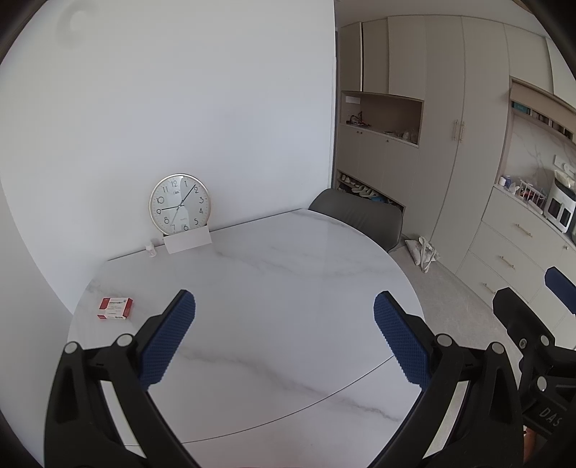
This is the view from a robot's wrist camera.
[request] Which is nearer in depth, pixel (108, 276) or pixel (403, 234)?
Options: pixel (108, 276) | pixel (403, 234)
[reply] pixel (108, 276)
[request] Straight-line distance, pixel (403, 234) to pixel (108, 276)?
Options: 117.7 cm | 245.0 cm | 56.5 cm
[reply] 245.0 cm
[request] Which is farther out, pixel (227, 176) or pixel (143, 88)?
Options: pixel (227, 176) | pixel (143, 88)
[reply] pixel (227, 176)
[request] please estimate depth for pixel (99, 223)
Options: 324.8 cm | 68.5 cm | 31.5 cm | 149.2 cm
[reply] 68.5 cm
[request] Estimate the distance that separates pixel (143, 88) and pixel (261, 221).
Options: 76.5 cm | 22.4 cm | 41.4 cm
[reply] 76.5 cm
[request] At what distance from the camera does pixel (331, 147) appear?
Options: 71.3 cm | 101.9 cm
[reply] 101.9 cm
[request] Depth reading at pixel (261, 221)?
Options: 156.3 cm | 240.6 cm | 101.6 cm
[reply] 101.6 cm
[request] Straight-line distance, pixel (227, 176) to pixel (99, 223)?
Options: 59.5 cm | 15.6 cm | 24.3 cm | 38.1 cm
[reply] 59.5 cm
